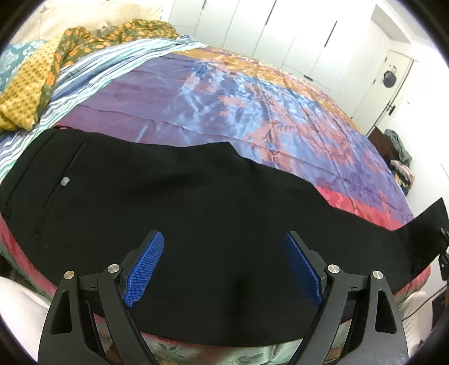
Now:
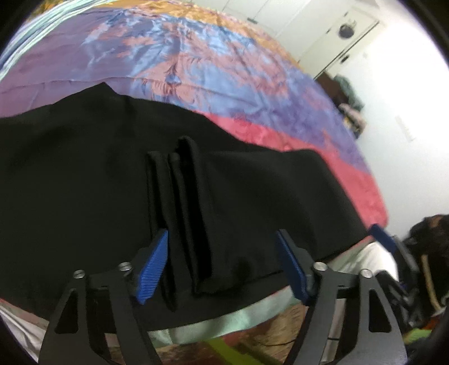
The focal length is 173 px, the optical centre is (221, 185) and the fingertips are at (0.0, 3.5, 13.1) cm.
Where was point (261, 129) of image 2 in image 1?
[338, 195]
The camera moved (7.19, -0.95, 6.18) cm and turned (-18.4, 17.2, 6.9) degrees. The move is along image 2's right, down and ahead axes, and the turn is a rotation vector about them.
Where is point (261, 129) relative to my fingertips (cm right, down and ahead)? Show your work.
Same point in image 1: (338, 195)
Lens distortion: too large to triangulate
Depth by eye ≈ 28.3 cm
Right of the camera ≈ 6.9 cm
Down from the camera ≈ -9.7 cm
Offset = (right, down, depth) − fingertips = (6.9, -9.7, 28.3) − (0.0, 3.5, 13.1) = (6.9, -13.2, 15.2) cm
Between the fingers? no
